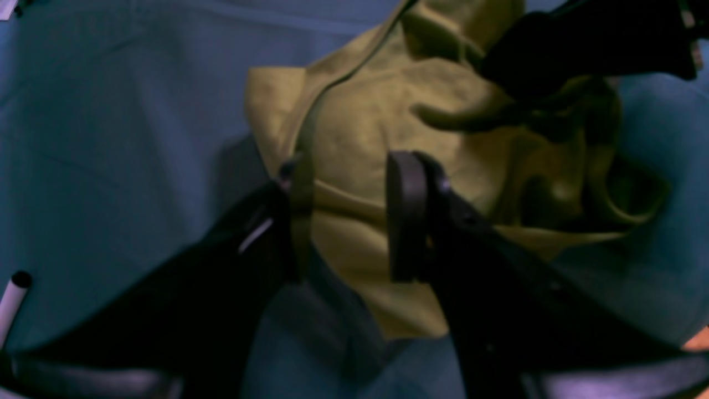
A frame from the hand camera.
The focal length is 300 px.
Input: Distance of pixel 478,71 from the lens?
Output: I'd estimate 21 cm.
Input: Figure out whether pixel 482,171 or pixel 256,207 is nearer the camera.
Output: Pixel 256,207.
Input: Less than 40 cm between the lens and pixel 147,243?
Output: yes
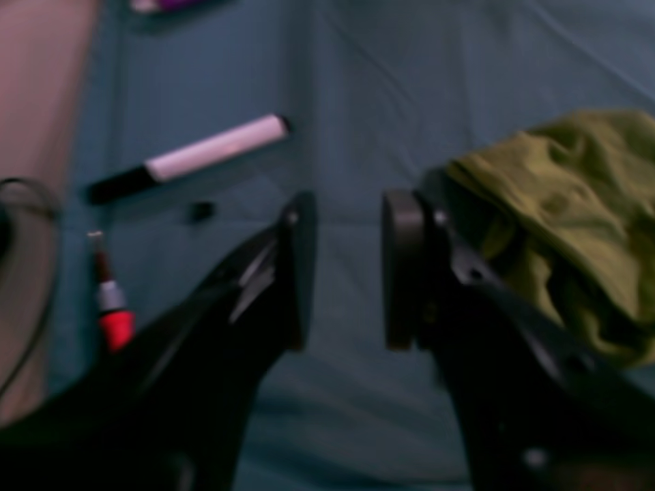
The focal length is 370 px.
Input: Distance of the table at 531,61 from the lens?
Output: I'd estimate 33 cm.
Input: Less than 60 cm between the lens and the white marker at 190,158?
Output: yes
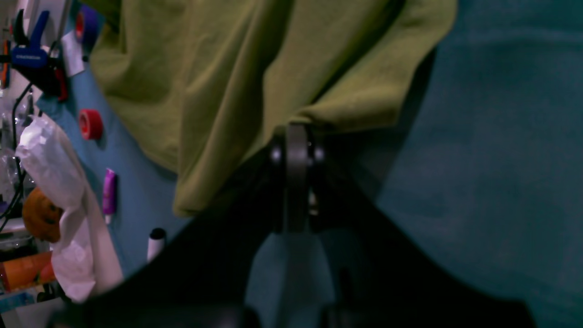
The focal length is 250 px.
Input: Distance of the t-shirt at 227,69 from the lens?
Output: I'd estimate 17 cm.
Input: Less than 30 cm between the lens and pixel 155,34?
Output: yes
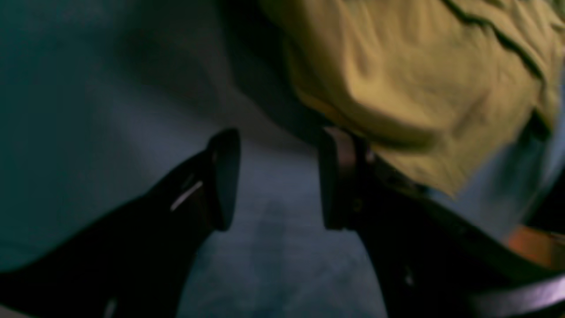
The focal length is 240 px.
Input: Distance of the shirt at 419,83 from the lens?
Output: I'd estimate 18 cm.
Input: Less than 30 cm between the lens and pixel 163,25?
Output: yes
